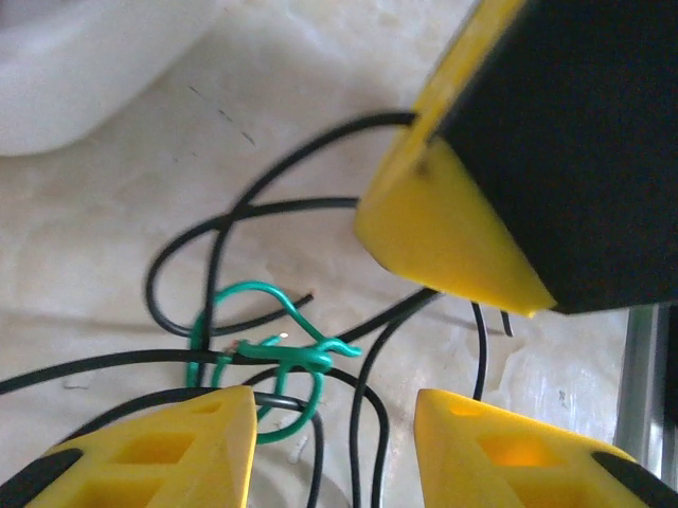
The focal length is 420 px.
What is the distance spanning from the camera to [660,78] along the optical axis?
0.04 metres

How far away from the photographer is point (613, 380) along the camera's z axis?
0.20 m

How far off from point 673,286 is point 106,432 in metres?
0.09

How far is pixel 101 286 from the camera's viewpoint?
14.8 centimetres

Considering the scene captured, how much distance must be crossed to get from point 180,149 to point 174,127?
0.036 ft

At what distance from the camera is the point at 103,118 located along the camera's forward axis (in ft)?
0.52

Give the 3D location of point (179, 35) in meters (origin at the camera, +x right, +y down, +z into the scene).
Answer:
(-0.061, -0.088, 0.164)

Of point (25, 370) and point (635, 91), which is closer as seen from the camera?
point (635, 91)

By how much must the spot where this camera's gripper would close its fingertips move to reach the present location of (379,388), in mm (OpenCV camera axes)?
(18, 18, 73)

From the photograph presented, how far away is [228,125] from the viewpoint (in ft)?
0.61

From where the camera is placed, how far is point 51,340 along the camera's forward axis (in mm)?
138

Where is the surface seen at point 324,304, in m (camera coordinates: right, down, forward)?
(-0.003, 0.019, 0.171)

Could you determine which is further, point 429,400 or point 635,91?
point 429,400

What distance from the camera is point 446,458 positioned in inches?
2.76

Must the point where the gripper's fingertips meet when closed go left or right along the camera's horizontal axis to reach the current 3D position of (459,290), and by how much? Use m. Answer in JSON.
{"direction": "right", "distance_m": 0.022}

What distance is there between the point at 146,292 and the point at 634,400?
0.750 ft

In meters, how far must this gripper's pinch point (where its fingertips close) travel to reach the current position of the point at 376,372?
0.08

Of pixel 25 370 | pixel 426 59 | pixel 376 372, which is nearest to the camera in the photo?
pixel 25 370

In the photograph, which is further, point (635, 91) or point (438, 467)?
point (438, 467)

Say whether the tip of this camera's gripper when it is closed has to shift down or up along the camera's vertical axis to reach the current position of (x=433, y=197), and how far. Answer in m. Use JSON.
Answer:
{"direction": "up", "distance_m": 0.043}

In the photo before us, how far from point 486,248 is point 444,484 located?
1.66 inches

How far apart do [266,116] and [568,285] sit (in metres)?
0.16

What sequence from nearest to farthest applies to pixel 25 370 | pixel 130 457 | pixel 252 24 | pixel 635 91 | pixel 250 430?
pixel 635 91
pixel 130 457
pixel 250 430
pixel 25 370
pixel 252 24

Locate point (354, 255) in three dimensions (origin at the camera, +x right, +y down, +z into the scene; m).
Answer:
(0.010, -0.001, 0.183)

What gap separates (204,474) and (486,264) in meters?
0.05

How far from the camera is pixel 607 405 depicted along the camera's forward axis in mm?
197

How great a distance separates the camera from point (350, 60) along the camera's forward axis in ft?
0.72
